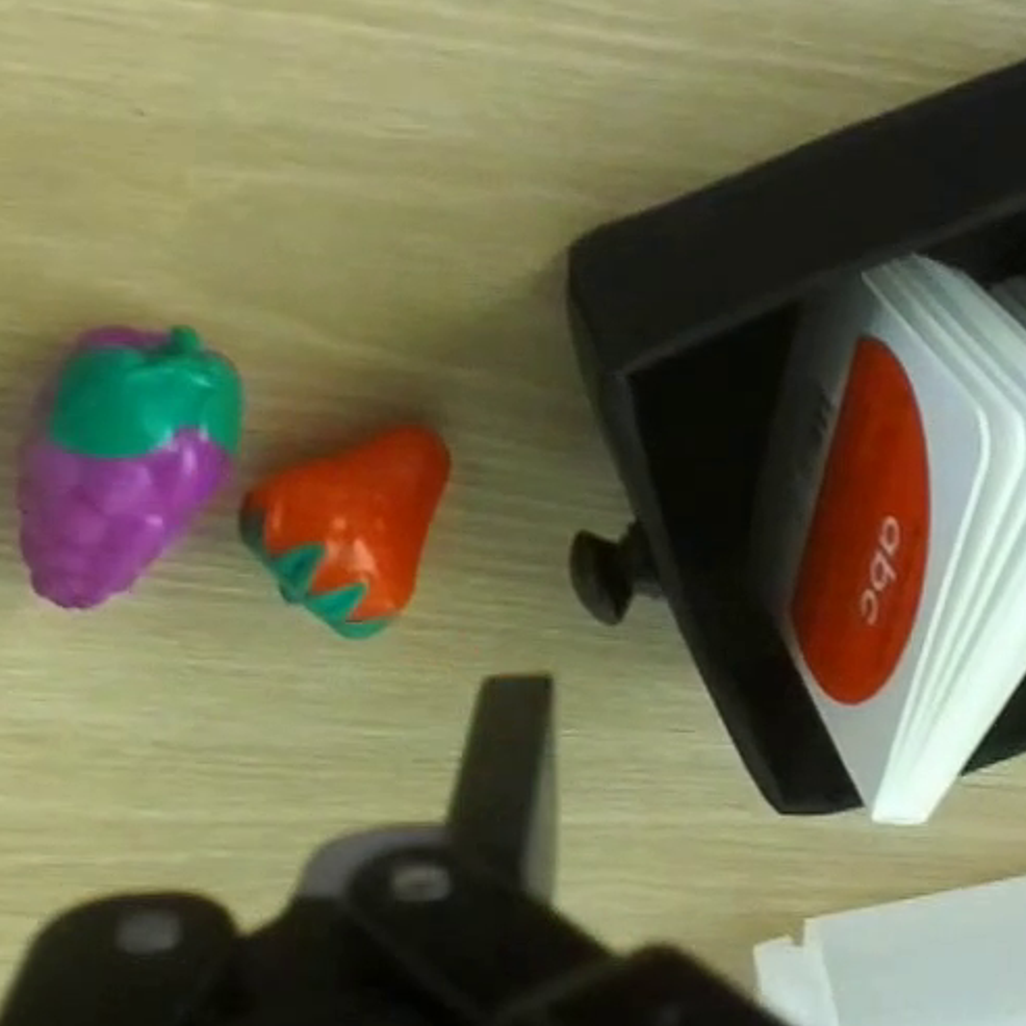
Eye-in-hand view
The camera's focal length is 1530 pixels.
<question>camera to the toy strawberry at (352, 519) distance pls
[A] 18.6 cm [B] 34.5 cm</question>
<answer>B</answer>
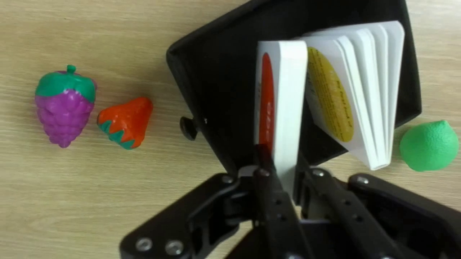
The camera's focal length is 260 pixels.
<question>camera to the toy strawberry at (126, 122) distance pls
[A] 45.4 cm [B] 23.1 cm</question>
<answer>B</answer>
